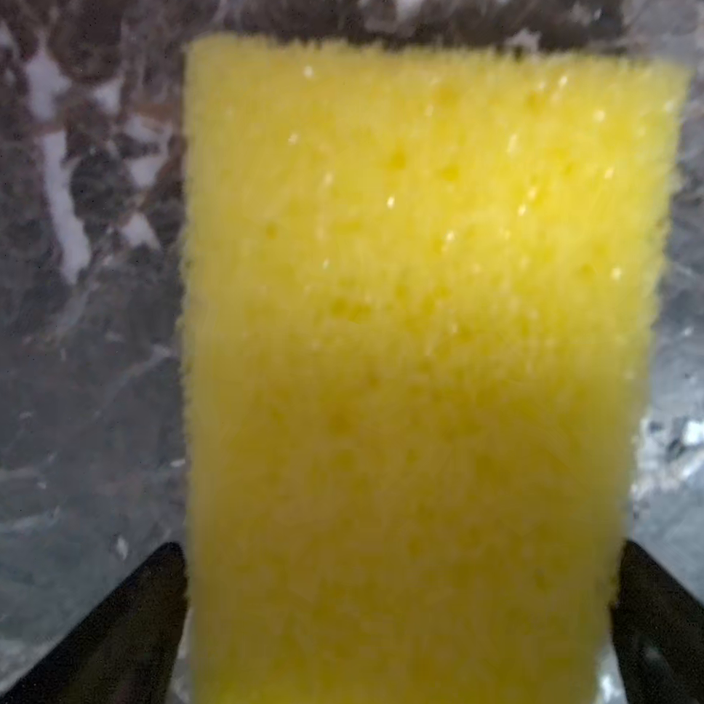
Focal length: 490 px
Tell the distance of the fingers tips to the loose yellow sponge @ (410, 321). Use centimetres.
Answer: 5.1 cm
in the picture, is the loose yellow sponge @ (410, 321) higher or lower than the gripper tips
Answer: higher
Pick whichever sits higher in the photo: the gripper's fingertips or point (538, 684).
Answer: the gripper's fingertips
